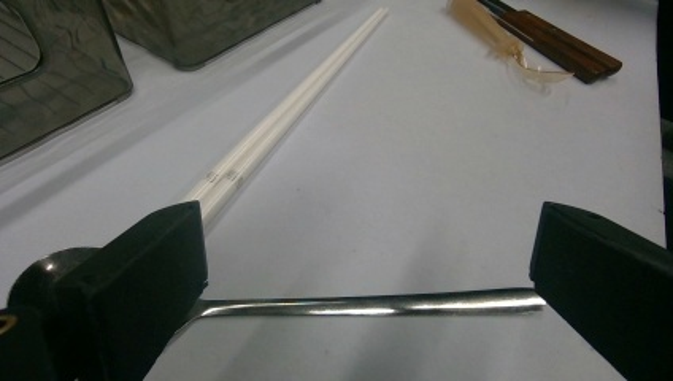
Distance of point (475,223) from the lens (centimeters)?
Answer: About 16.8 cm.
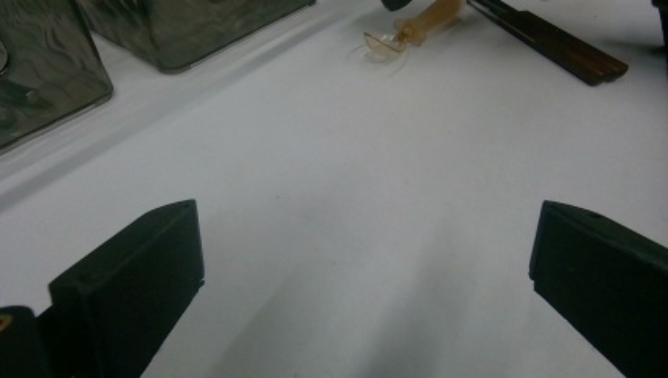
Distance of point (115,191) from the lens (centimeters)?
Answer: About 14.8 cm.
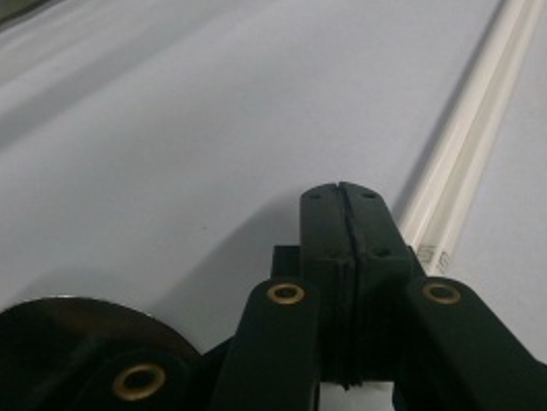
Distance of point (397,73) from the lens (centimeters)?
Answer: About 13.6 cm.
